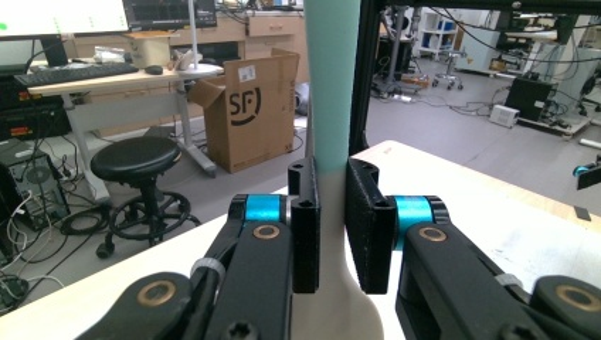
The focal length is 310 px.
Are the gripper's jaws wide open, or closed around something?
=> Closed around an object
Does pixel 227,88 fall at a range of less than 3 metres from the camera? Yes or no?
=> yes
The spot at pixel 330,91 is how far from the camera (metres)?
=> 0.09 metres
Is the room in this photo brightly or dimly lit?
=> Brightly lit
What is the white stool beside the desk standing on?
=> The stool is black, and it stands on the floor
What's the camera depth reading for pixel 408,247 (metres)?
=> 0.07 metres
